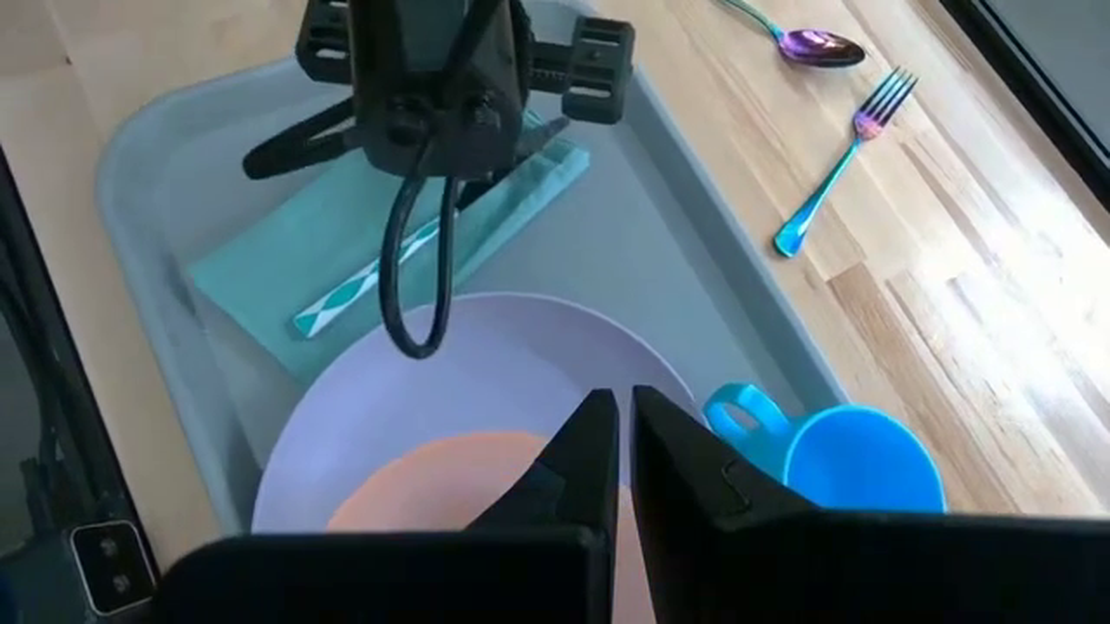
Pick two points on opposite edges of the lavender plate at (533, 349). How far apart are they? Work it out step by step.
Actual size ≈ 20.7 cm
Opposite edges: (275, 448), (639, 339)
Size in the image = √((639 − 275)² + (448 − 339)²) = 380 px
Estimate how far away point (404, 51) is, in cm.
17.3
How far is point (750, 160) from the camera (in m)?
0.429
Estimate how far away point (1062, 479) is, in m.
0.390
